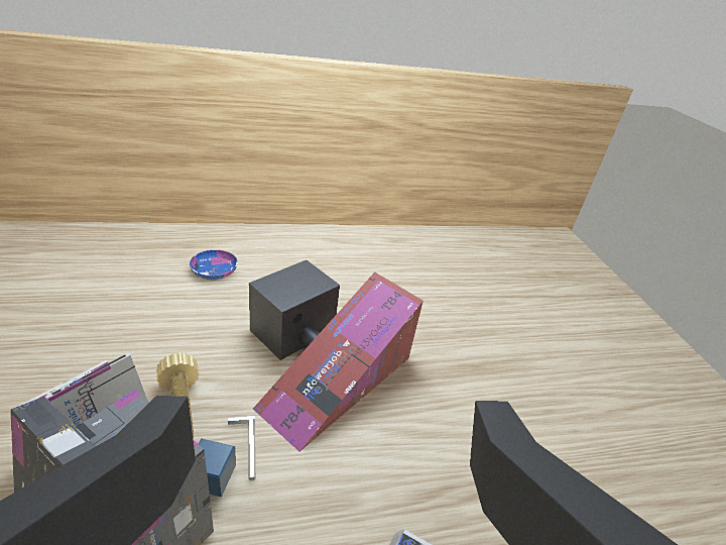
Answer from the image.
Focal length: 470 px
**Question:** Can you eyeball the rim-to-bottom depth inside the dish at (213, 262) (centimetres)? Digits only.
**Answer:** 0.9

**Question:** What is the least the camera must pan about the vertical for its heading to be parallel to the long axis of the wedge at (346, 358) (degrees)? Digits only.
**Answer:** 36

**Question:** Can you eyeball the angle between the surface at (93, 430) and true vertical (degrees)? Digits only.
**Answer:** 90

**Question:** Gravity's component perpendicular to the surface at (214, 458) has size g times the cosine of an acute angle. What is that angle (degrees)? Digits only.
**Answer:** 0

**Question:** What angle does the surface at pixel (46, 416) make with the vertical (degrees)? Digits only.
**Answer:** 76

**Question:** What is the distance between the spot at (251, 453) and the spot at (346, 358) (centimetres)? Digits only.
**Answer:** 12.4

